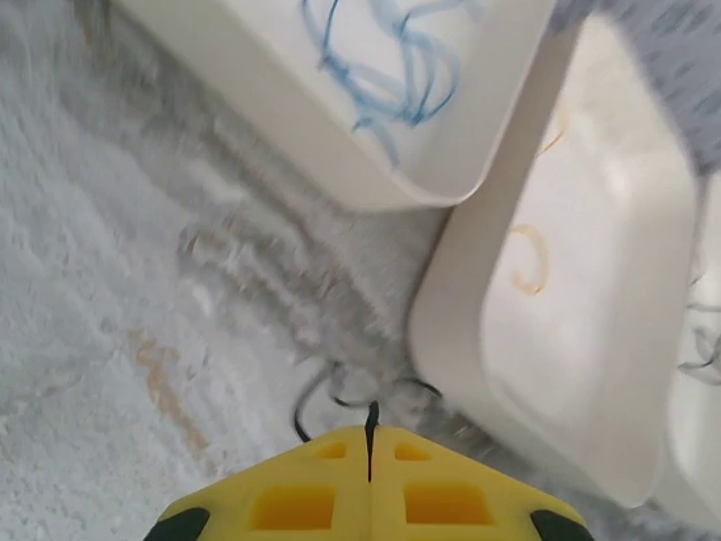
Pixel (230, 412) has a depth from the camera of 11.0 in.
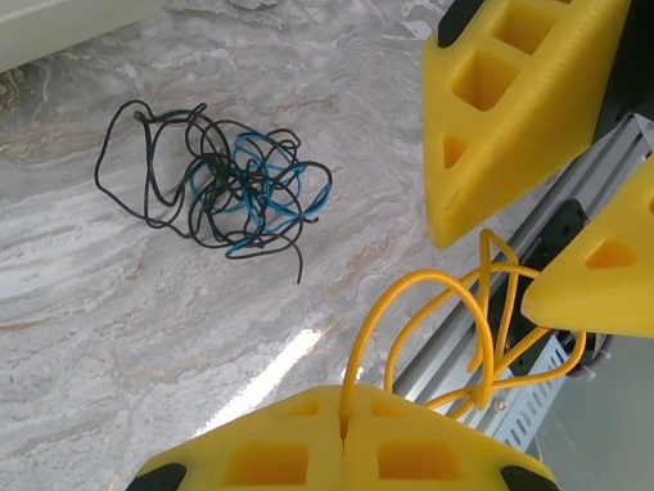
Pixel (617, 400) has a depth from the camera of 20.6 in.
